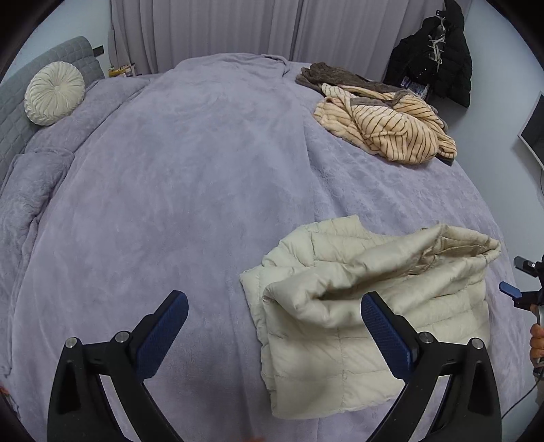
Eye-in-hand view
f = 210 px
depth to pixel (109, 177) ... 13.5 in.
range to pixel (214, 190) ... 13.5 in.
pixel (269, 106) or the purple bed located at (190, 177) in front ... The purple bed located at (190, 177).
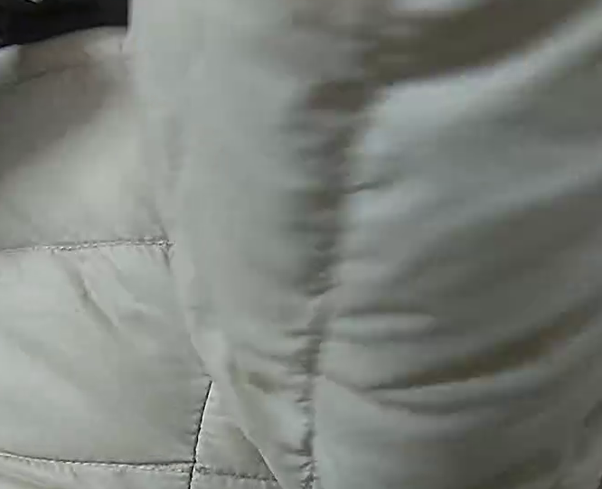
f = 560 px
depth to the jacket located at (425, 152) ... 2.1 in.
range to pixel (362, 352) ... 2.6 in.
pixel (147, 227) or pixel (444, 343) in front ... Pixel (444, 343).
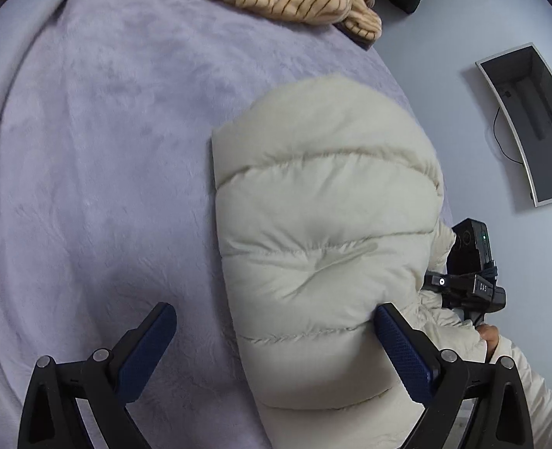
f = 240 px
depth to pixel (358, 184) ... 4.5 in.
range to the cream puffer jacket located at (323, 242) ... 4.6 in.
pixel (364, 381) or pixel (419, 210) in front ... Pixel (364, 381).
